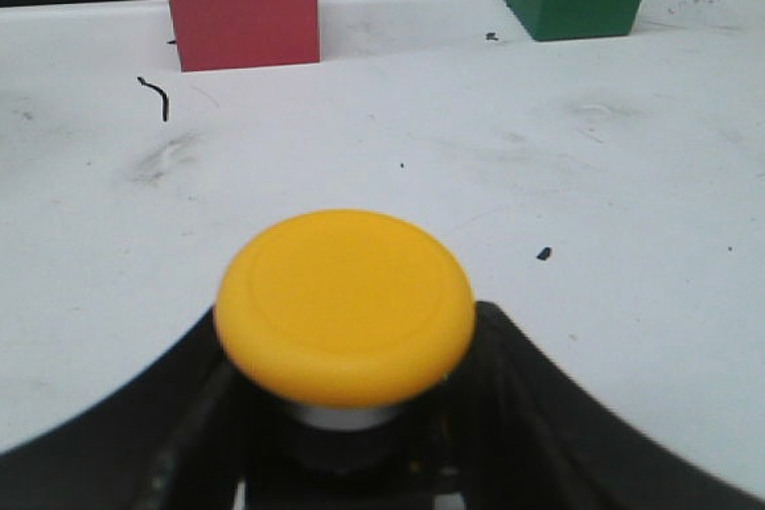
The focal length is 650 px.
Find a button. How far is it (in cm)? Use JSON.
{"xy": [345, 304], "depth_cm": 8.9}
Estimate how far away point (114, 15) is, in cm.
30.9
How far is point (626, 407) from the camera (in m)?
0.16
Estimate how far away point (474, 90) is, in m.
0.27
